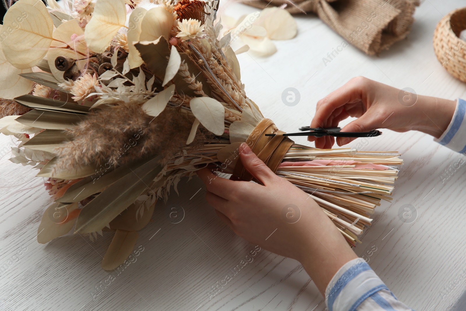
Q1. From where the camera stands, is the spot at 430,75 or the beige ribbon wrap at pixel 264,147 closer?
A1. The beige ribbon wrap at pixel 264,147 is closer.

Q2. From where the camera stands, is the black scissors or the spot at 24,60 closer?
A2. The spot at 24,60 is closer.

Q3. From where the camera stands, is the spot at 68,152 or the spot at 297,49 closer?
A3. The spot at 68,152 is closer.

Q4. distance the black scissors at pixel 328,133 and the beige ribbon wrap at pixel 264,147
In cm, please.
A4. I'd say 8.0 centimeters.

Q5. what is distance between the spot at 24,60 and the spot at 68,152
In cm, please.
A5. About 10.5 centimeters, straight-line.

